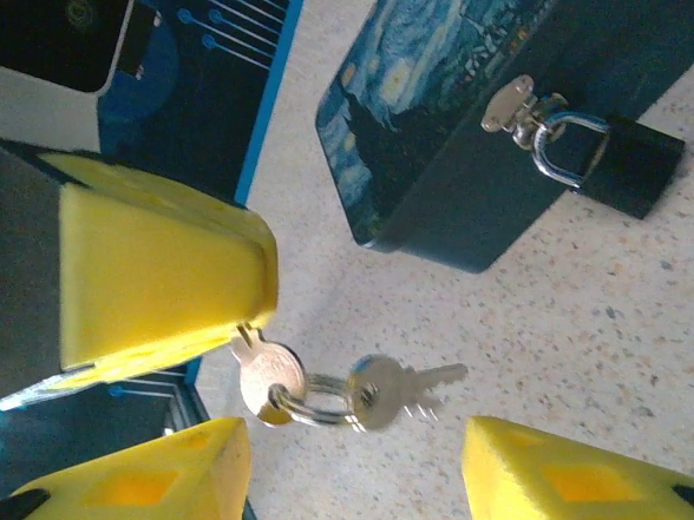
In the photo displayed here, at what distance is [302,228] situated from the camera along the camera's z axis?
0.46 m

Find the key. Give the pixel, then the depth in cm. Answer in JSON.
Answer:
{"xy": [272, 377], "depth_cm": 10.1}

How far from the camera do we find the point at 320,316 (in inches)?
15.08

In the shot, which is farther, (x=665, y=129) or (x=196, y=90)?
(x=196, y=90)

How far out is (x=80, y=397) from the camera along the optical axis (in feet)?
2.19

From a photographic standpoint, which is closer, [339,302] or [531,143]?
[531,143]

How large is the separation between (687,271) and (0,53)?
0.22 metres

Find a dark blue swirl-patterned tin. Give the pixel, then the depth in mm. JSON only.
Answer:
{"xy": [464, 111], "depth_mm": 171}

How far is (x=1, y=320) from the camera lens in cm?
9.3

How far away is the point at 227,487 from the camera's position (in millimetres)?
79

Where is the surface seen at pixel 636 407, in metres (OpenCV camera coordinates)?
(0.106, 0.054, 0.166)

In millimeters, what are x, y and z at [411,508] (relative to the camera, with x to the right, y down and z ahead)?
(35, 135, 246)

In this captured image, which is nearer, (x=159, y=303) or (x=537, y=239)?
(x=159, y=303)

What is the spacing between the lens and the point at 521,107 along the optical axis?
6.69 inches

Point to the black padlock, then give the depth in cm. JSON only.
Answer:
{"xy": [633, 170], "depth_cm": 16.9}

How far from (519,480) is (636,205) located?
14.7 cm

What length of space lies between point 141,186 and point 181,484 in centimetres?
6.9

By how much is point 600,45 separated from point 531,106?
0.03 m

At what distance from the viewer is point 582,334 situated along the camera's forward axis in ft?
0.62

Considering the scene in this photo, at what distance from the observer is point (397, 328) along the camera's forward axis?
0.29 m
